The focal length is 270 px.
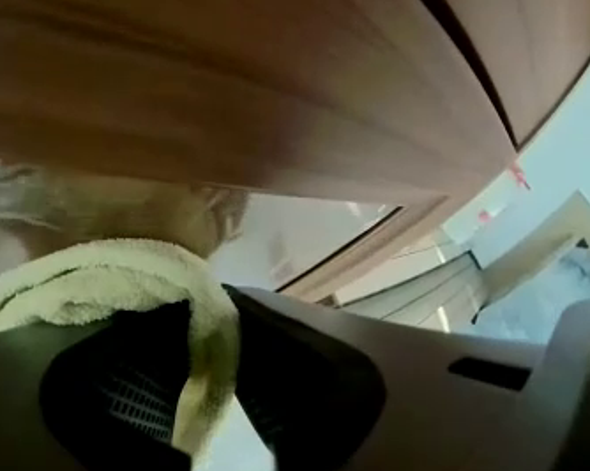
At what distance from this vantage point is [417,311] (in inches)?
46.38

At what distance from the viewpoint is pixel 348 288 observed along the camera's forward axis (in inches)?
31.22

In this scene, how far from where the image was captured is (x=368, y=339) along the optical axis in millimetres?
80

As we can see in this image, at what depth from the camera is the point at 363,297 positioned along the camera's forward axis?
0.858m

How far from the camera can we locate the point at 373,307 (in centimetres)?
98.6

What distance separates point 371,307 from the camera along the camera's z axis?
980 millimetres

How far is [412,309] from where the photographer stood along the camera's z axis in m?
1.152

